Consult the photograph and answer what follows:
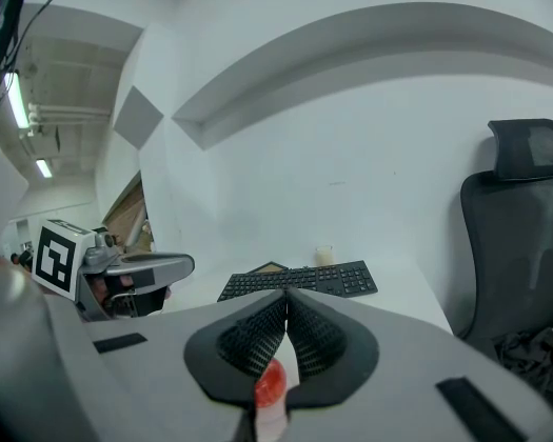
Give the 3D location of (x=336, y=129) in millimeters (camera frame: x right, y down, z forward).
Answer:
(190, -288, 439)

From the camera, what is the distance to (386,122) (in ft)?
1.19

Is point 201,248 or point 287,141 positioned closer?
point 287,141

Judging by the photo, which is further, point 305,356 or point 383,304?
point 383,304

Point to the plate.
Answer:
(271,424)

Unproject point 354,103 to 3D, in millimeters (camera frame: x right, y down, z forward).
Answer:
(242, -365, 389)

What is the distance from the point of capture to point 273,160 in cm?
56.9

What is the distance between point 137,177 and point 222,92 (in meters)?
1.17

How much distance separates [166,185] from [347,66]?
2.770ft

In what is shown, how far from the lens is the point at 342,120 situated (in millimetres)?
422

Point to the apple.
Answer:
(270, 382)

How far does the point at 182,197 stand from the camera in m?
0.65

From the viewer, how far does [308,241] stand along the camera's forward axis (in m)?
0.58

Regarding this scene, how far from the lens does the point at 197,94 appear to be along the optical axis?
483 millimetres

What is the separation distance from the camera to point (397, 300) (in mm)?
306

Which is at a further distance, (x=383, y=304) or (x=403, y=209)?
(x=403, y=209)

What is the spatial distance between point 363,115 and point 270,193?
0.42 m

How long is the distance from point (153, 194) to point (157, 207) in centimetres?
8.4

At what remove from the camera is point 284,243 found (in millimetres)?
628
